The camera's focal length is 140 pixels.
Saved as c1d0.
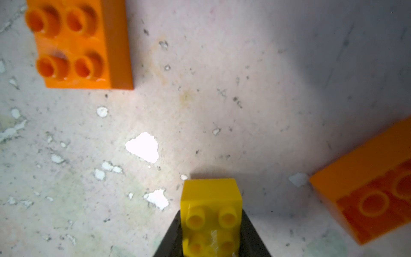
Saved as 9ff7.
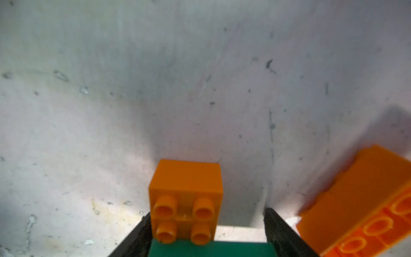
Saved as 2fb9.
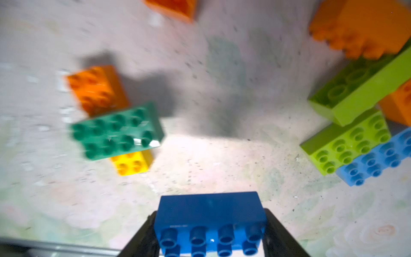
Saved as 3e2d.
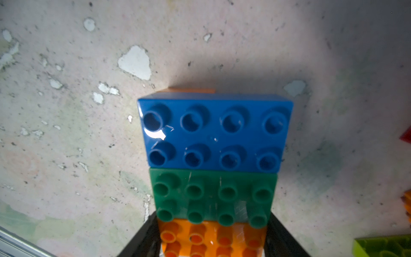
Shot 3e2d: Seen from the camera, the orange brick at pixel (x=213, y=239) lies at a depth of 8.4 centimetres.
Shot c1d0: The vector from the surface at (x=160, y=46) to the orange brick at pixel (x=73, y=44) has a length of 3.8 centimetres.
